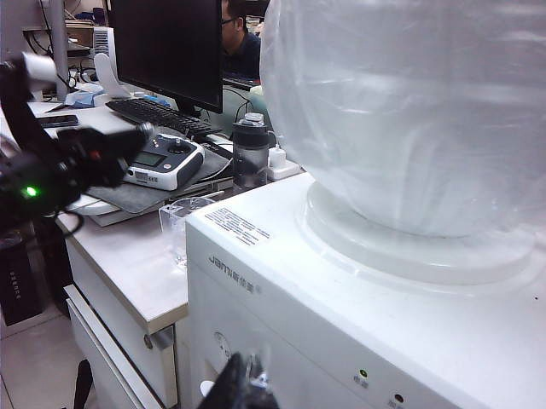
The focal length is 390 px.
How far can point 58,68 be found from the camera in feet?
5.15

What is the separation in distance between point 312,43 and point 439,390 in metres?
0.21

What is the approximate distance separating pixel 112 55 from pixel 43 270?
90.3 cm

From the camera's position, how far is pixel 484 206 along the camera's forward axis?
0.23 meters

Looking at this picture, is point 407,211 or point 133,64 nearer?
point 407,211

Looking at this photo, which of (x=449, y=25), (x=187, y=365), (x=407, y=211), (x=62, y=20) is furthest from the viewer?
(x=62, y=20)

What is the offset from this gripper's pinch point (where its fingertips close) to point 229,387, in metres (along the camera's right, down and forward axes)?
(-0.002, 0.003, -0.010)

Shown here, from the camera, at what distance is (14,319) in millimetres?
1495

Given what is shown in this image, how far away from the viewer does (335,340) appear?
0.815 feet

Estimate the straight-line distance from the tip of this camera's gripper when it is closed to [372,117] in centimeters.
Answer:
16.4

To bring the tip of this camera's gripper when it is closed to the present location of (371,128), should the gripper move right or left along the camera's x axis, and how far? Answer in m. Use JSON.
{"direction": "right", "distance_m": 0.063}

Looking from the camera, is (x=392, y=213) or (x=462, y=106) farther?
(x=392, y=213)

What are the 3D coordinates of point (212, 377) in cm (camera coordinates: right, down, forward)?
(-6.6, 17.6, 39.3)

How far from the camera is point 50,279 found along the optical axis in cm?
155.9

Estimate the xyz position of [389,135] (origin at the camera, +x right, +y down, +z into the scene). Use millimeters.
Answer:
(63, -38, 221)

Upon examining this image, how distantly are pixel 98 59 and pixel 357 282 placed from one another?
1.41 metres

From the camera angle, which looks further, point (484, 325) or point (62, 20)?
point (62, 20)

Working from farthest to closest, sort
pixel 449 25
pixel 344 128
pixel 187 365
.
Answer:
pixel 187 365 → pixel 344 128 → pixel 449 25

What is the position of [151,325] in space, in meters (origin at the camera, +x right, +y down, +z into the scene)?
(-0.170, 0.165, 0.525)

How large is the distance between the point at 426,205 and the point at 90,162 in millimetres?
278

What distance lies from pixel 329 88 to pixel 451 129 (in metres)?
0.07

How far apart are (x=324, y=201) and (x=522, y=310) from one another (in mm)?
166

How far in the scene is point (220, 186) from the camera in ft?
2.74

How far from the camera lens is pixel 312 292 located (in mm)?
268

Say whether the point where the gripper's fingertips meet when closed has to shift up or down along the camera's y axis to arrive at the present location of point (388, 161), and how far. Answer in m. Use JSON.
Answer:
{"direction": "up", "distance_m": 0.062}

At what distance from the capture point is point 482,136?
20.6 cm

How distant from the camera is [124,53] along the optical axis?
1.24 meters
